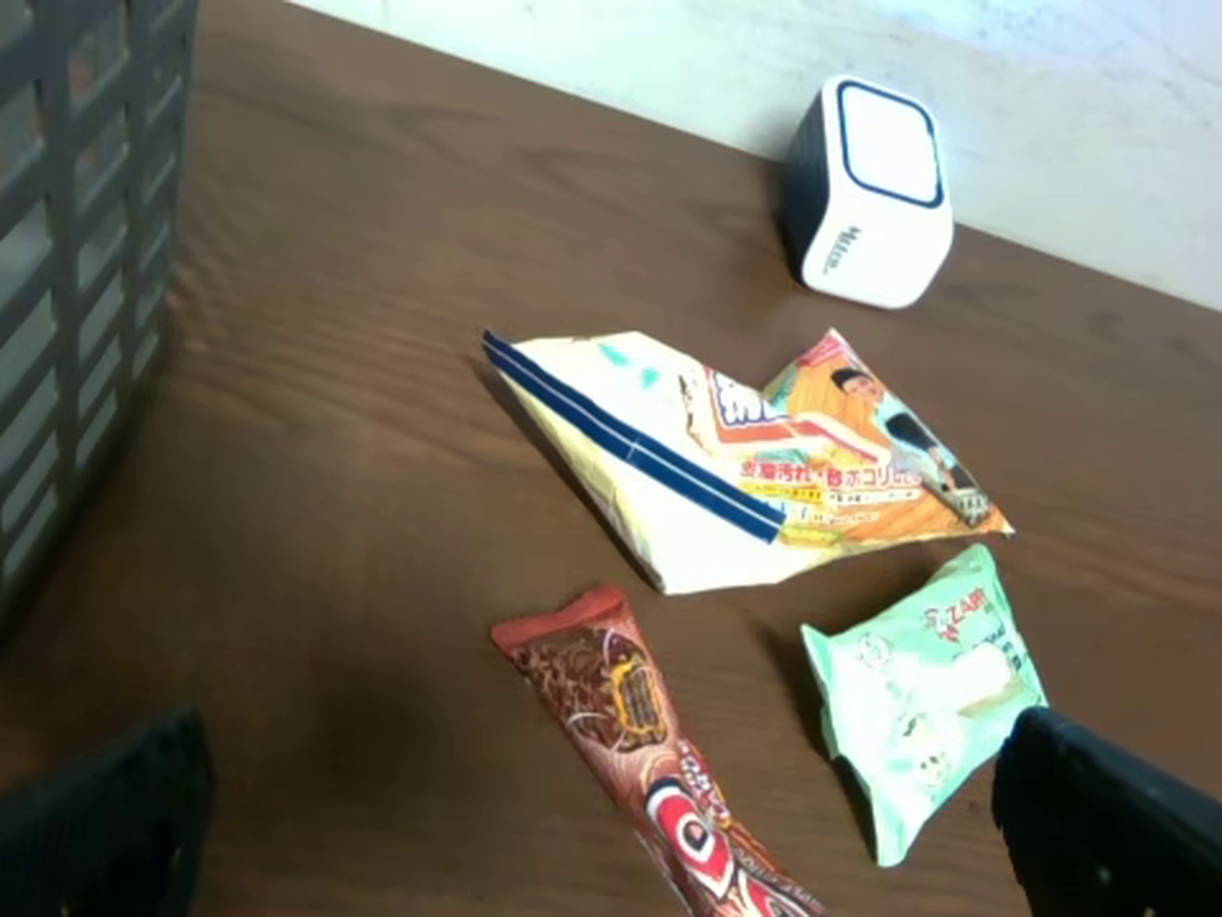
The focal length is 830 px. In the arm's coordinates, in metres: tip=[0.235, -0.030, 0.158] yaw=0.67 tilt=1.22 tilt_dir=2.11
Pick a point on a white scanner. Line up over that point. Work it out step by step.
White scanner: pixel (874, 189)
Going straight down, the gripper lands: below the image
Gap right in the image ≈ 0.199 m
Gap up in the image ≈ 0.393 m
Image right, in the arm's axes = (cos(yaw), sin(yaw)) = (cos(0.67), sin(0.67)) = (0.784, 0.621)
Image up, in the arm's axes = (-sin(yaw), cos(yaw)) = (-0.621, 0.784)
Move = gap right × image right + gap up × image up = 0.199 × (0.784, 0.621) + 0.393 × (-0.621, 0.784) = (-0.088, 0.432) m
Goal = tip + move = (0.235, -0.030) + (-0.088, 0.432) = (0.147, 0.402) m
Length of the move = √((-0.088)² + 0.432²) = 0.441 m
Lined up already (within 0.02 m)? 0.441 ≥ 0.02, so no
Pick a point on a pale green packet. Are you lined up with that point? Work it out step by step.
Pale green packet: pixel (930, 689)
Going straight down, the gripper lands: below the image
Gap right in the image ≈ 0.176 m
Gap up in the image ≈ 0.101 m
Image right, in the arm's axes = (cos(yaw), sin(yaw)) = (cos(0.67), sin(0.67)) = (0.784, 0.621)
Image up, in the arm's axes = (-sin(yaw), cos(yaw)) = (-0.621, 0.784)
Move = gap right × image right + gap up × image up = 0.176 × (0.784, 0.621) + 0.101 × (-0.621, 0.784) = (0.075, 0.188) m
Goal = tip + move = (0.235, -0.030) + (0.075, 0.188) = (0.310, 0.158) m
Length of the move = √(0.075² + 0.188²) = 0.202 m
Lined up (within 0.02 m)? 0.202 ≥ 0.02, so no
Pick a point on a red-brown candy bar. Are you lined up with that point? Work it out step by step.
Red-brown candy bar: pixel (645, 762)
Going straight down, the gripper lands: below the image
Gap right in the image ≈ 0.067 m
Gap up in the image ≈ 0.063 m
Image right, in the arm's axes = (cos(yaw), sin(yaw)) = (cos(0.67), sin(0.67)) = (0.784, 0.621)
Image up, in the arm's axes = (-sin(yaw), cos(yaw)) = (-0.621, 0.784)
Move = gap right × image right + gap up × image up = 0.067 × (0.784, 0.621) + 0.063 × (-0.621, 0.784) = (0.013, 0.091) m
Goal = tip + move = (0.235, -0.030) + (0.013, 0.091) = (0.248, 0.061) m
Length of the move = √(0.013² + 0.091²) = 0.092 m
Lined up (within 0.02 m)? 0.092 ≥ 0.02, so no
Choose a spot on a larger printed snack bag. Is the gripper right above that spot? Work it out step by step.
Larger printed snack bag: pixel (734, 459)
Going straight down, the gripper lands: below the image
Gap right in the image ≈ 0.093 m
Gap up in the image ≈ 0.167 m
Image right, in the arm's axes = (cos(yaw), sin(yaw)) = (cos(0.67), sin(0.67)) = (0.784, 0.621)
Image up, in the arm's axes = (-sin(yaw), cos(yaw)) = (-0.621, 0.784)
Move = gap right × image right + gap up × image up = 0.093 × (0.784, 0.621) + 0.167 × (-0.621, 0.784) = (-0.031, 0.189) m
Goal = tip + move = (0.235, -0.030) + (-0.031, 0.189) = (0.204, 0.159) m
Length of the move = √((-0.031)² + 0.189²) = 0.192 m
Lined up (within 0.02 m)? 0.192 ≥ 0.02, so no
